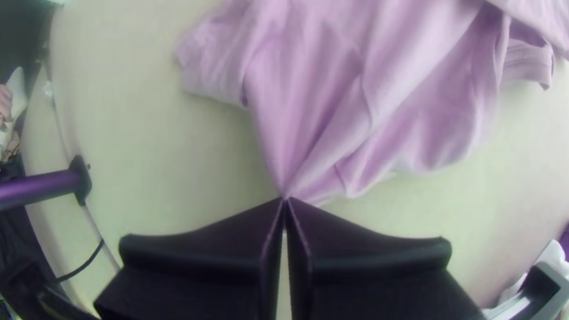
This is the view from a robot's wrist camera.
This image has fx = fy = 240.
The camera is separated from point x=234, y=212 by 0.162 meters.
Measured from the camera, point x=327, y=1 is 0.124 meters away.
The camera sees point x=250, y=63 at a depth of 0.130 meters.
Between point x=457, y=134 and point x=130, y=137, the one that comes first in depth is point x=457, y=134.
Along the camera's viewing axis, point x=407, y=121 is 0.123 meters out.
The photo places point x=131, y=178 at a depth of 0.180 meters.
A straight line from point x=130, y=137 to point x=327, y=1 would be 0.189 meters long.
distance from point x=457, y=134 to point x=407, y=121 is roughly 0.034 meters
